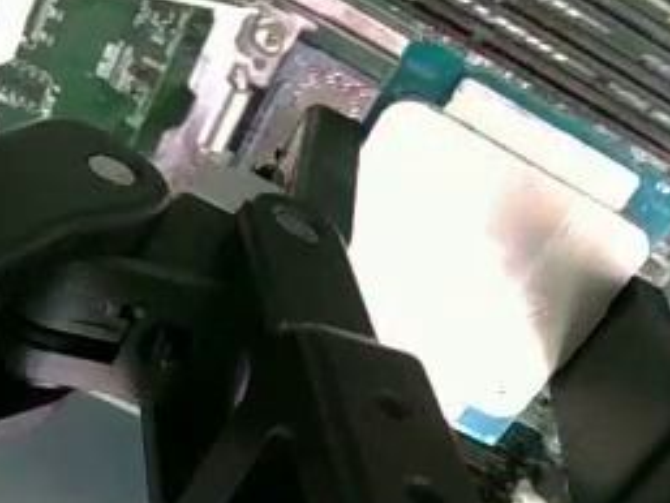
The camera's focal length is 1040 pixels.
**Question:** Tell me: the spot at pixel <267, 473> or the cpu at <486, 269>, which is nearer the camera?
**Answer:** spot at pixel <267, 473>

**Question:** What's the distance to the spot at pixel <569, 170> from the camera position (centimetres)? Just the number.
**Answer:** 14.0

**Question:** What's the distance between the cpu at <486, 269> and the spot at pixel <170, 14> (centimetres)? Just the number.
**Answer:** 13.4

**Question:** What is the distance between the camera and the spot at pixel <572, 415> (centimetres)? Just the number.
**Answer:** 14.8

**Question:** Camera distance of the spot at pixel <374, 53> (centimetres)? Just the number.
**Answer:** 24.8

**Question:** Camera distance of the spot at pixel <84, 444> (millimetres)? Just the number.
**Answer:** 279

